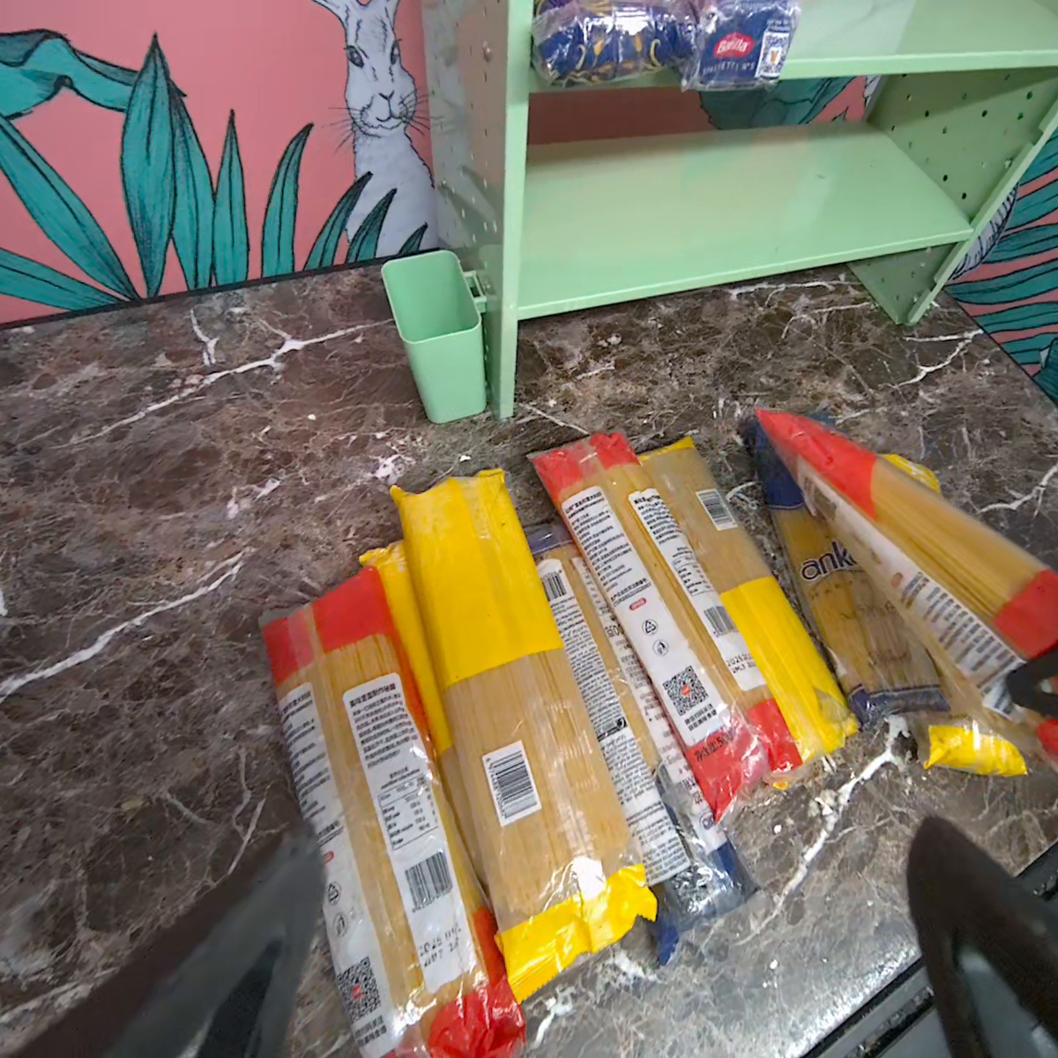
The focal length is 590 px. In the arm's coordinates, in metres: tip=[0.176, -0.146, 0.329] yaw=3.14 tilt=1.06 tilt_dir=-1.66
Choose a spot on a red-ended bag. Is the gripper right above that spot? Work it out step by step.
Red-ended bag: pixel (926, 549)
Where the gripper would land: (524, 909)
Gap right in the image ≈ 0.217 m
Gap up in the image ≈ 0.162 m
Image right, in the arm's axes = (cos(yaw), sin(yaw)) = (cos(3.14), sin(3.14)) = (-1.000, 0.002)
Image up, in the arm's axes = (-sin(yaw), cos(yaw)) = (-0.002, -1.000)
Move = gap right × image right + gap up × image up = 0.217 × (-1.000, 0.002) + 0.162 × (-0.002, -1.000) = (-0.217, -0.162) m
Goal = tip + move = (0.176, -0.146) + (-0.217, -0.162) = (-0.041, -0.308) m
Distance to move = √((-0.217)² + (-0.162)²) = 0.271 m
Lined up (within 0.02 m)? 0.271 ≥ 0.02, so no
